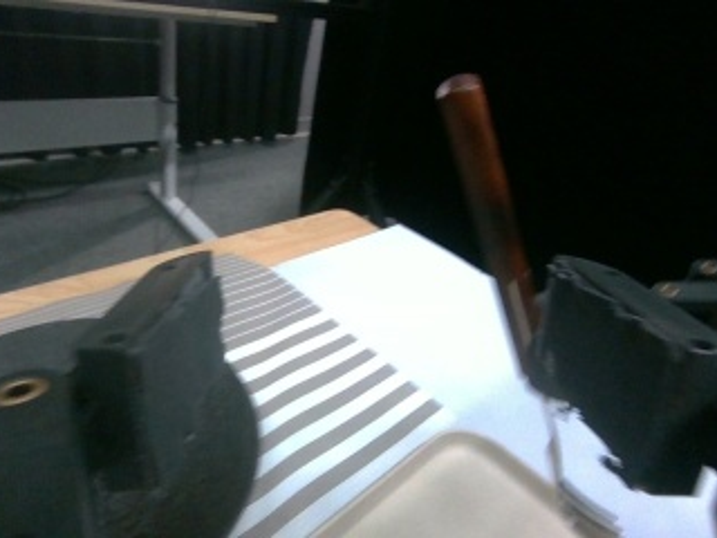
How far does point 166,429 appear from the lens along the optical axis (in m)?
0.07

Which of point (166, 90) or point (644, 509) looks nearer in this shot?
point (644, 509)

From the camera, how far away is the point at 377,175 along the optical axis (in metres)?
1.43

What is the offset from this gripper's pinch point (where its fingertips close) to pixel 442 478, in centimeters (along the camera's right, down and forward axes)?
(5.0, 12.8, 20.2)

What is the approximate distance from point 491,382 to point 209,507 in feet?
0.82

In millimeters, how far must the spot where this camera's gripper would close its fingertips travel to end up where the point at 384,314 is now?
345

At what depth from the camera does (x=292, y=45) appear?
2381 millimetres

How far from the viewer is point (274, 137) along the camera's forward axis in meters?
2.64

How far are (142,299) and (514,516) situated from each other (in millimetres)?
302

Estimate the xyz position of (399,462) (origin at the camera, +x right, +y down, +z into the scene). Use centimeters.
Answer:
(2.6, 12.2, 30.8)

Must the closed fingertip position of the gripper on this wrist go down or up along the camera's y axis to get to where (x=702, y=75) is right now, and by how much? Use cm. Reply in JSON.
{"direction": "up", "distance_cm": 29.4}

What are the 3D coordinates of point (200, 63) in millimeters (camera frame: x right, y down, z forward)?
(-688, -893, 2082)

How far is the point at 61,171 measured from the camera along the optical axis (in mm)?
1875

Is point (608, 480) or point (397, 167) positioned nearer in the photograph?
point (608, 480)

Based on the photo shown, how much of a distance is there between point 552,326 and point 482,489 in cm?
23.5

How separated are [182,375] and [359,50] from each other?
55.58 inches

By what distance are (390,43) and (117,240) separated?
1.05 m

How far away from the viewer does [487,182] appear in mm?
126

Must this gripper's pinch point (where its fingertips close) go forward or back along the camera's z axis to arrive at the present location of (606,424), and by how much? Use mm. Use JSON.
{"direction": "back", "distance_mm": 28}

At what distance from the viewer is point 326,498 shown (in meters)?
0.29

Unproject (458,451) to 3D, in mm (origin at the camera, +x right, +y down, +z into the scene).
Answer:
(68, 125, 337)

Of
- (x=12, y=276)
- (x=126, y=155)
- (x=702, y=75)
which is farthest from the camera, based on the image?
(x=126, y=155)

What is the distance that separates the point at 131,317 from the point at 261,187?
2.11 metres

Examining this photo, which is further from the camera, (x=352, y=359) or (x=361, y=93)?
(x=361, y=93)

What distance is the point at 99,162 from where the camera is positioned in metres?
2.01

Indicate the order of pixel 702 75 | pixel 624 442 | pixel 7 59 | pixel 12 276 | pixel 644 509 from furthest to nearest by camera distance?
pixel 7 59 → pixel 12 276 → pixel 702 75 → pixel 644 509 → pixel 624 442

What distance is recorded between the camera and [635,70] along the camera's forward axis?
0.80 metres
